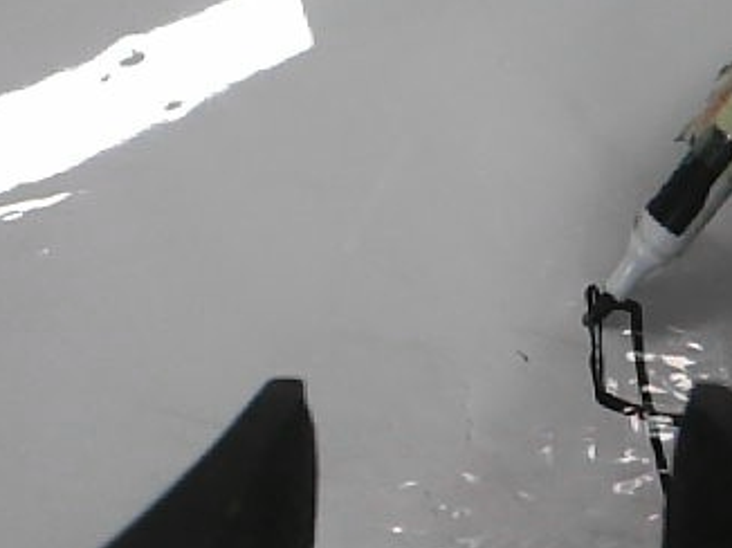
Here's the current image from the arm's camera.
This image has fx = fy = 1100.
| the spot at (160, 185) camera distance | 0.27m |
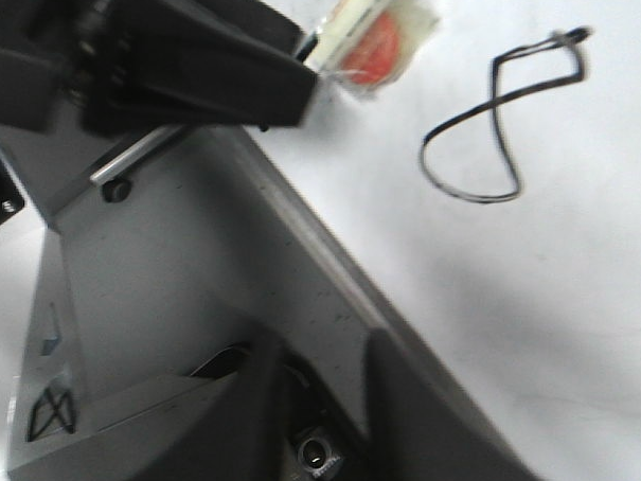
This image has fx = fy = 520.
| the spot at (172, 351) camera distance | 1.19m |
